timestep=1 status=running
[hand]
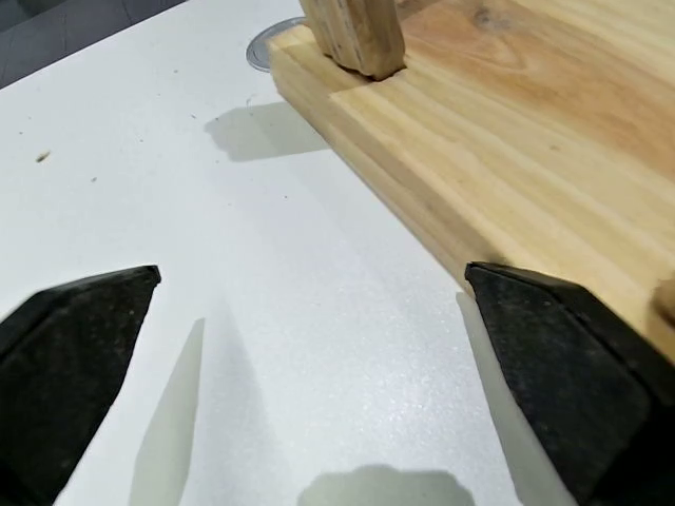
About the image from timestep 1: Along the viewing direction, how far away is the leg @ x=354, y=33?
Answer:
Approximately 142 millimetres.
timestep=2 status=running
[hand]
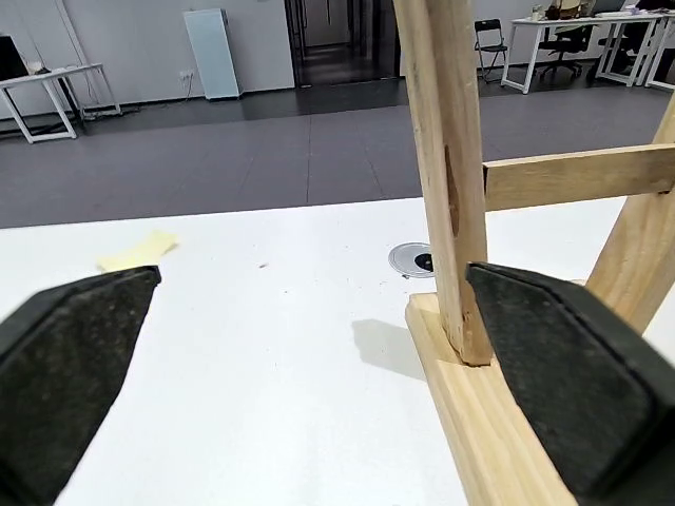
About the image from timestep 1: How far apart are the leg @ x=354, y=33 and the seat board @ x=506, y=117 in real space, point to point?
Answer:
It comes to 76 millimetres.
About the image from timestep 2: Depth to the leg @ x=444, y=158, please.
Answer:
That's 166 millimetres.
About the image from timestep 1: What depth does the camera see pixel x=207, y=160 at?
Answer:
I'd say 189 millimetres.
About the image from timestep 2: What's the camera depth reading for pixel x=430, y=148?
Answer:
The camera is 172 millimetres from pixel x=430, y=148.
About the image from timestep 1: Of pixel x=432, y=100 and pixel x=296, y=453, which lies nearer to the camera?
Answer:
I'd say pixel x=296, y=453.
